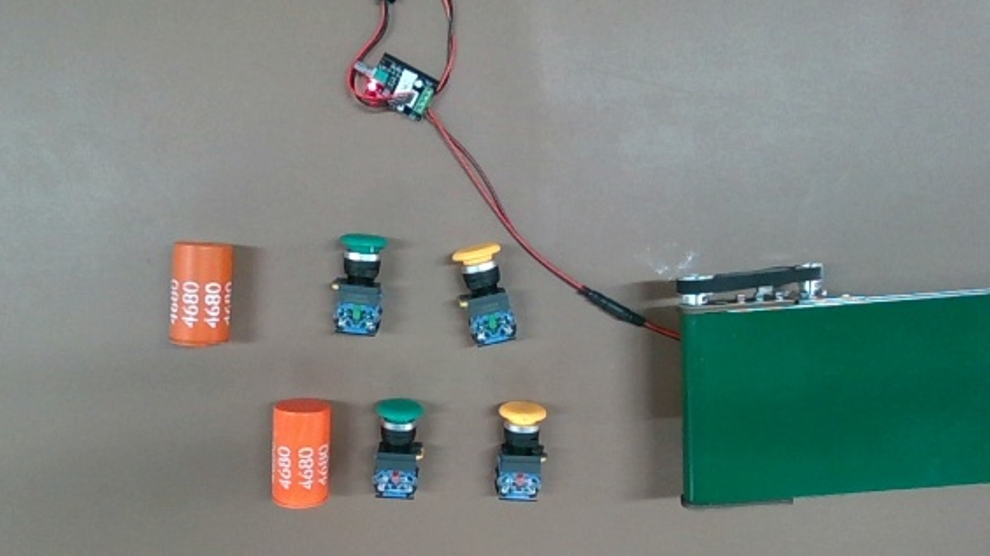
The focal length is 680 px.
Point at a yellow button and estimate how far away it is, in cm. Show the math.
Pixel: (520, 413)
Opposite edges: (501, 413), (546, 413)
Apparent size = 546 - 501 = 45 px
Real size ≈ 3.7 cm
Depth = focal length * real size / apparent size = 680 * 3.7 / 45 = 55.9 cm
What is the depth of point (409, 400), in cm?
58.0
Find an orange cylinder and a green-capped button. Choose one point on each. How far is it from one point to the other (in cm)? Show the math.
Orange cylinder: at (301, 420), depth ≈ 54.0 cm
Green-capped button: at (399, 411), depth ≈ 55.6 cm
Difference in the image plane ≈ 7.7 cm
Depth difference = 55.6 - 54.0 = 1.6 cm
Straight-line distance = sqrt(difference in the image plane^2 + depth difference^2) = sqrt(7.7^2 + 1.6^2) = 7.9 cm
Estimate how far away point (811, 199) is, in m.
0.55
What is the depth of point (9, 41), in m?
0.53
